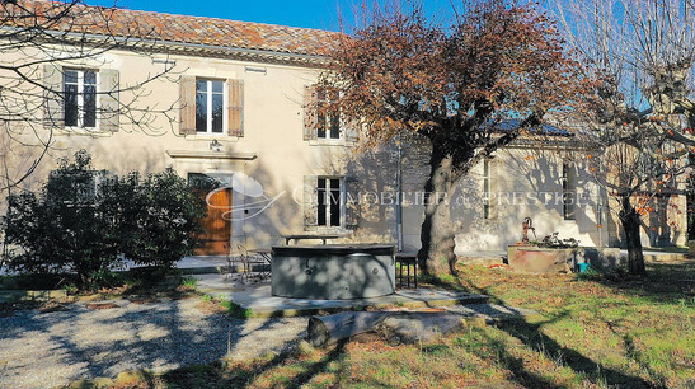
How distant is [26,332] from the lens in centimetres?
724

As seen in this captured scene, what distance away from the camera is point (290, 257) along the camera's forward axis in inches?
356

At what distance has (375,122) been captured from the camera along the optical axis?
12149mm

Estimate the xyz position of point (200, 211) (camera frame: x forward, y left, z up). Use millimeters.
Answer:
(10534, 2558, -297)

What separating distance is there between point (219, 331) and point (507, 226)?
13690mm

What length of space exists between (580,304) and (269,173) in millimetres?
9760

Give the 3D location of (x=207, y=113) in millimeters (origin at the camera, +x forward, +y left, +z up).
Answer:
(16157, 3727, 2170)

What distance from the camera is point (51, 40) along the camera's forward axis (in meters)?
4.07

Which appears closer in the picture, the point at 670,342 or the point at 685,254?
the point at 670,342

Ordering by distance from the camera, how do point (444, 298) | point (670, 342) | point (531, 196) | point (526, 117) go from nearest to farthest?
point (670, 342) < point (444, 298) < point (526, 117) < point (531, 196)

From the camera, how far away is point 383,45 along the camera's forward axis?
1196 centimetres

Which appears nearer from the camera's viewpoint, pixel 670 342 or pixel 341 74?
pixel 670 342

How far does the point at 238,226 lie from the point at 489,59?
27.2 ft

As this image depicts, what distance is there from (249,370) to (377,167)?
12.3 meters

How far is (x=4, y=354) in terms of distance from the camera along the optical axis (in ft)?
20.2

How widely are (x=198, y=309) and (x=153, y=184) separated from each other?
2.95 m

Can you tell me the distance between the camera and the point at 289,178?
1647cm

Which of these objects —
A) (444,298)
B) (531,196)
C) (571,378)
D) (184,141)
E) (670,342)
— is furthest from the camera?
(531,196)

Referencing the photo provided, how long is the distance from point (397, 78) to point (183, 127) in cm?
672

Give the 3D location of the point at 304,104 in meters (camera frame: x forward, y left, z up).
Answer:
(16.68, 1.20, 2.52)

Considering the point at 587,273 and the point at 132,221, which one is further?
the point at 587,273

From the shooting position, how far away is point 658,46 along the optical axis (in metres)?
10.8

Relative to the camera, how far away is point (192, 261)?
14.6 metres
